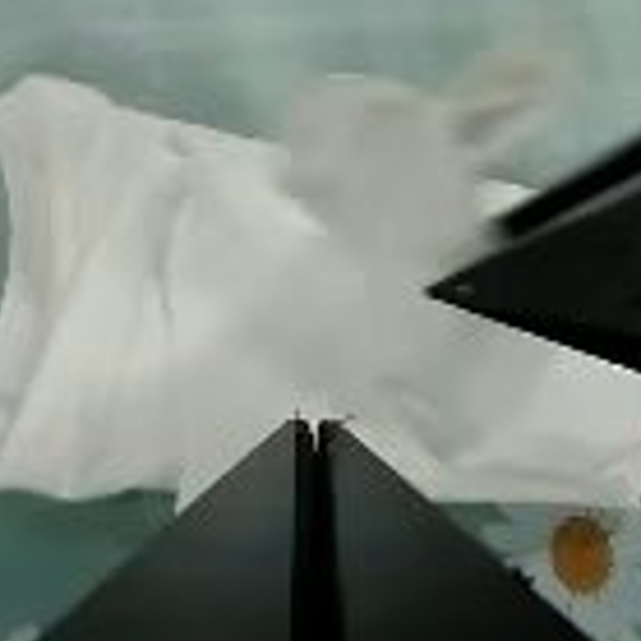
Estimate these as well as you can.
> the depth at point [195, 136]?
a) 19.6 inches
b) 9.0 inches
a
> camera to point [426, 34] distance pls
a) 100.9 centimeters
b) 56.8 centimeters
b
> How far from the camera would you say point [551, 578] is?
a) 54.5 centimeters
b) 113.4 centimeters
a
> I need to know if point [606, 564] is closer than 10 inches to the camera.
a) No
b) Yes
a
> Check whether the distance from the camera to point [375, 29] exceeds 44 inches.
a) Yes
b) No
b
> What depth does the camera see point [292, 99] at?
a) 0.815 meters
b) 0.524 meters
b
